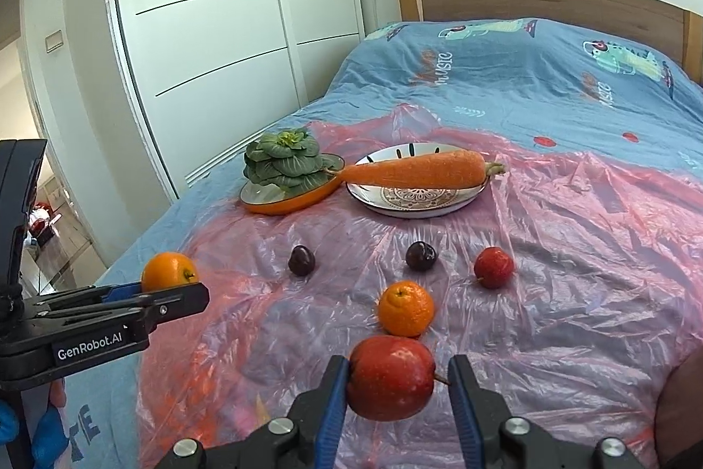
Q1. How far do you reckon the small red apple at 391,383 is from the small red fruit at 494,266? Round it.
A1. A string stretched from the small red apple at 391,383 to the small red fruit at 494,266 would measure 19 centimeters.

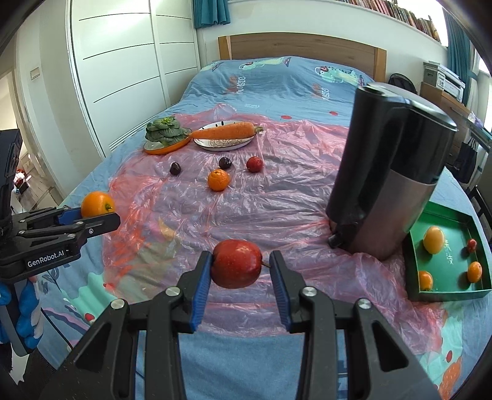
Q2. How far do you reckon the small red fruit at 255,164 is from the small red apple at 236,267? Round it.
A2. A string stretched from the small red fruit at 255,164 to the small red apple at 236,267 would measure 32 centimeters.

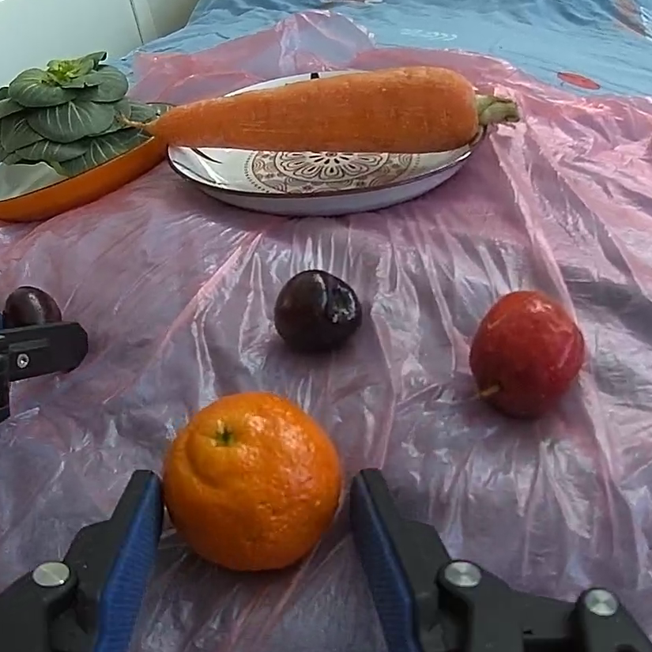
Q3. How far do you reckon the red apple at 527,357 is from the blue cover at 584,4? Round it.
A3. A string stretched from the red apple at 527,357 to the blue cover at 584,4 would measure 85 centimeters.

